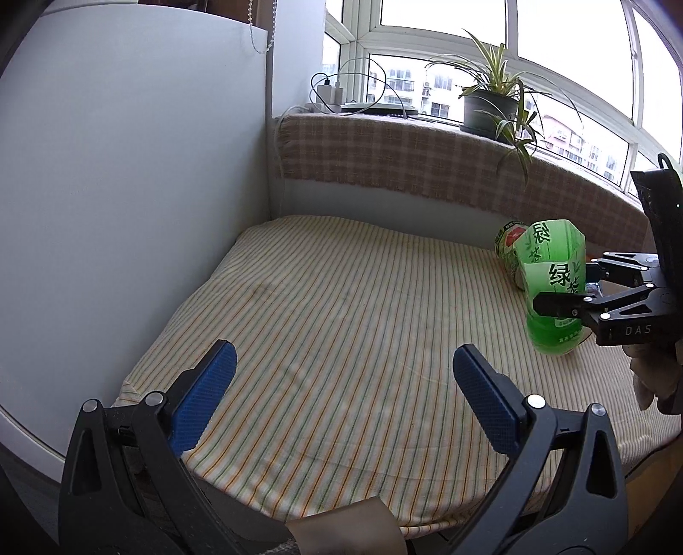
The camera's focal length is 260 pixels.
distance point x=312, y=163 to point x=331, y=139 (cm):
6
deeper object, point x=448, y=384 vs point x=331, y=139:
point x=331, y=139
point x=410, y=318 or point x=406, y=390 in front:
point x=406, y=390
depth reading for point x=126, y=166 (cm):
20
point x=312, y=163 distance from viewpoint (cm):
49
range to point x=408, y=399 (cm):
21
